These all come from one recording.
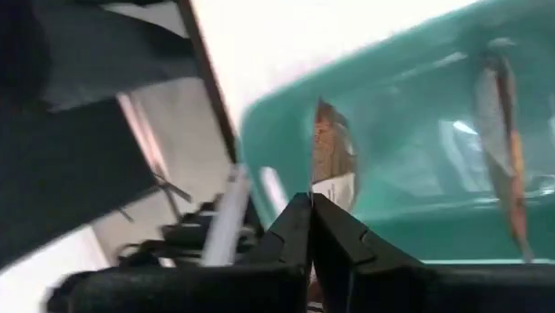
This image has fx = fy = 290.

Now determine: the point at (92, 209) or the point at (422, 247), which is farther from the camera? The farther one is the point at (92, 209).
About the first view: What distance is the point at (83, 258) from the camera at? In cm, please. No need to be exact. I'd say 239cm.
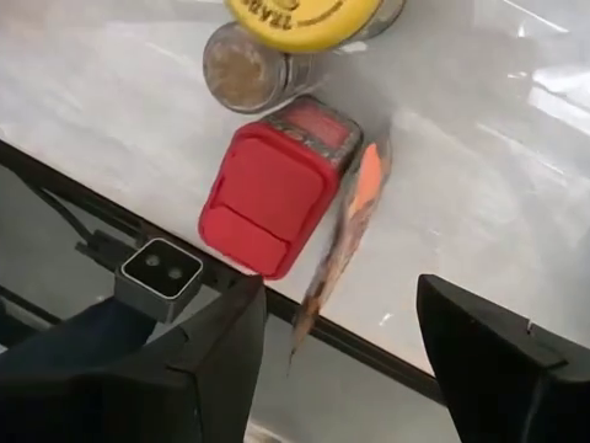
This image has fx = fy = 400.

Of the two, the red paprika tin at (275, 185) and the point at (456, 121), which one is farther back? Farther: the point at (456, 121)
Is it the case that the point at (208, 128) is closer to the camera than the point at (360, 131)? No
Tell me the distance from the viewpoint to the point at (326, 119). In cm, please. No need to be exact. 20cm or so.
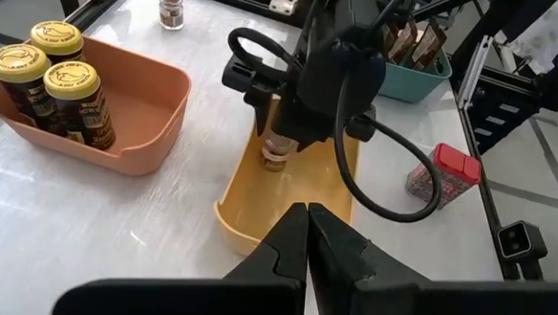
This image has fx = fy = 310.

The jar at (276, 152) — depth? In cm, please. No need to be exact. I'd estimate 41cm.
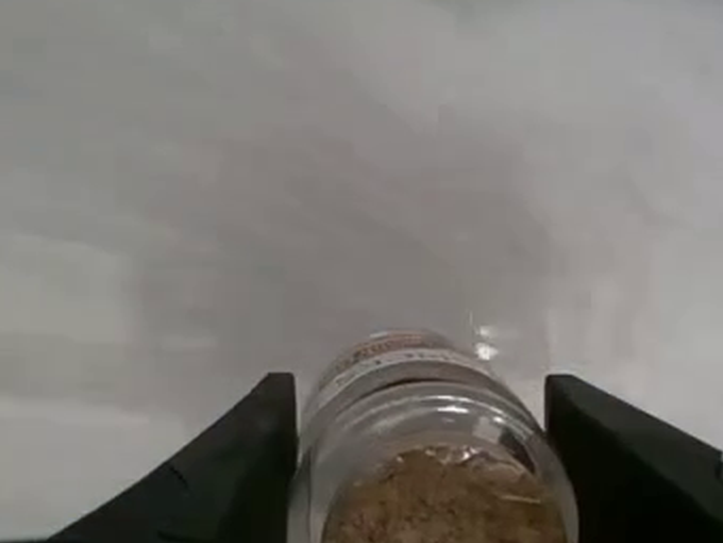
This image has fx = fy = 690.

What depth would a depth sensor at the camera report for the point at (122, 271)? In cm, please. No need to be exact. It's roughly 16cm from the lens.
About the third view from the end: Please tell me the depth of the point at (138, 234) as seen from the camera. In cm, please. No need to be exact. Somewhere near 31cm.
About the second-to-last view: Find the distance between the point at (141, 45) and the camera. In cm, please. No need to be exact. Somewhere near 54cm.
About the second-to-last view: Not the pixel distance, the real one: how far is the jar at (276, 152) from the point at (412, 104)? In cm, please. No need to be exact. approx 36cm
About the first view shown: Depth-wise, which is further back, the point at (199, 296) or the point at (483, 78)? The point at (483, 78), by depth.
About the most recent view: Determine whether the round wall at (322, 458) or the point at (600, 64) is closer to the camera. It's the round wall at (322, 458).
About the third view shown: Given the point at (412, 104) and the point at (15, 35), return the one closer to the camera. The point at (412, 104) is closer to the camera.
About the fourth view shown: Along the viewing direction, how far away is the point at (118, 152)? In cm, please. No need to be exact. Estimated at 16cm.
